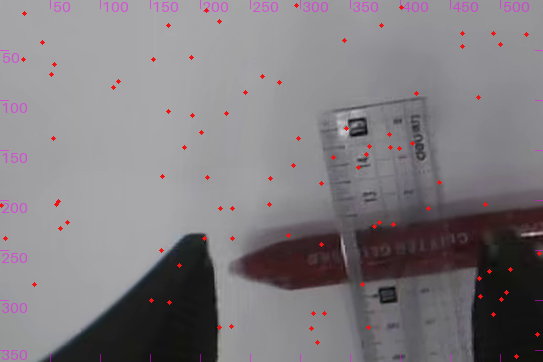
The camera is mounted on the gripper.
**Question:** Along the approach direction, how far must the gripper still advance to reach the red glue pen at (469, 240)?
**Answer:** approx. 0.054 meters

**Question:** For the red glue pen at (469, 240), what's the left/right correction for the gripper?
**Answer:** right: 0.036 meters

